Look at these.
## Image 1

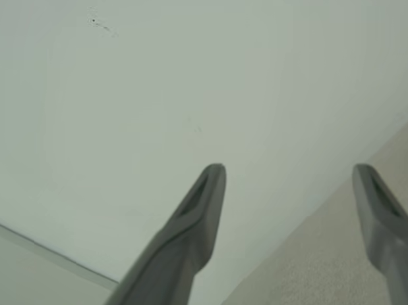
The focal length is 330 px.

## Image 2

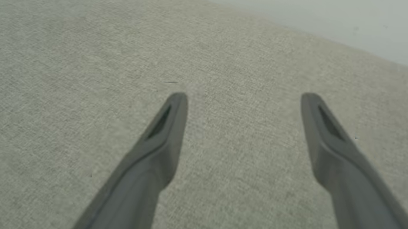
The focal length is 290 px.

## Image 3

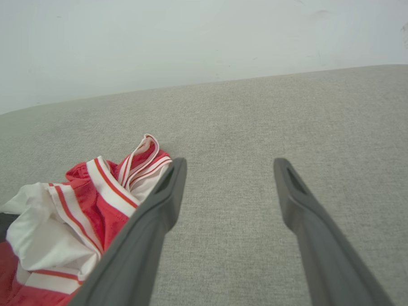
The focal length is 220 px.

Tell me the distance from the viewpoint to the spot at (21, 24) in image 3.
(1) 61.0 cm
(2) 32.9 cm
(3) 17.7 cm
(1) 61.0 cm
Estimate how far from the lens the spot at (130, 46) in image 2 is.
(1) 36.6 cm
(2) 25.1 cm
(2) 25.1 cm
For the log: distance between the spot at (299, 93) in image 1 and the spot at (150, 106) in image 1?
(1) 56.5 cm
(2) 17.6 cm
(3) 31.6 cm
(3) 31.6 cm
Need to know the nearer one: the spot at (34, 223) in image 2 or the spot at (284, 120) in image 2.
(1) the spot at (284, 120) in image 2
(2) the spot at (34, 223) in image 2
(2) the spot at (34, 223) in image 2
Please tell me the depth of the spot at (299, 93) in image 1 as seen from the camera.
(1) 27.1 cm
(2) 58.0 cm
(2) 58.0 cm
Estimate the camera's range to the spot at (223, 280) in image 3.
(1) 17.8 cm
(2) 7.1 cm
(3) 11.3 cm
(1) 17.8 cm
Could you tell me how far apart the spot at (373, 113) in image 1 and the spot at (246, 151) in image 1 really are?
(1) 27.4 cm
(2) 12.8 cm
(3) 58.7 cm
(1) 27.4 cm
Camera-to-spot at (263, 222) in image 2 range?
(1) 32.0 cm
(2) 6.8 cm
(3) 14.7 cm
(3) 14.7 cm
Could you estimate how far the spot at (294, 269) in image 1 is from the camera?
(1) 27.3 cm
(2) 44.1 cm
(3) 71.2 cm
(2) 44.1 cm
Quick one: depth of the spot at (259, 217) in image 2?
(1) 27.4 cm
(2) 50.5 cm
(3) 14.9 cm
(3) 14.9 cm
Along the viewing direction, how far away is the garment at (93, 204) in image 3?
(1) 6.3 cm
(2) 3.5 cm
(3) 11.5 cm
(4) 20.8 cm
(4) 20.8 cm
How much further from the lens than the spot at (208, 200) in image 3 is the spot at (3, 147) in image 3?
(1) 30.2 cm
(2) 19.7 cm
(2) 19.7 cm
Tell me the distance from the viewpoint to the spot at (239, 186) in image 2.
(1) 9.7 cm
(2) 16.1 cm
(2) 16.1 cm
